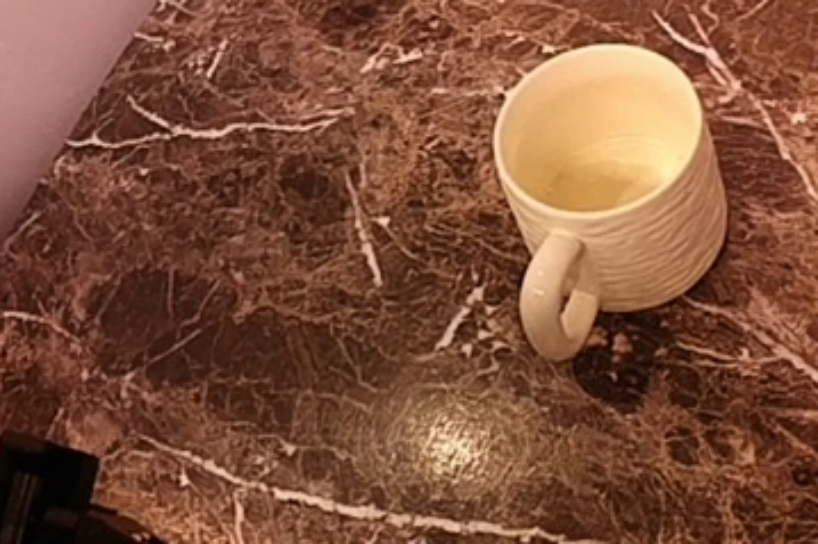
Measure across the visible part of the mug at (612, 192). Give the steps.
Real size ≈ 12.2 cm
Opposite edges: (588, 46), (632, 311)
Size in pixels = √((632 − 588)² + (311 − 46)²) = 269 px
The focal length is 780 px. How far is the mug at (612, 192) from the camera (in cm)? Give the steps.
Distance from the camera = focal length × real size ÷ size in pixels = 780 × 12.2 ÷ 269 = 35.4 cm
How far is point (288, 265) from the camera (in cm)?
46.5
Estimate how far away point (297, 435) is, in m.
0.411
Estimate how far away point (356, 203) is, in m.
0.463
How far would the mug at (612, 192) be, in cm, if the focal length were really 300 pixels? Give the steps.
Distance from the camera = focal length × real size ÷ size in pixels = 300 × 12.2 ÷ 269 = 13.6 cm
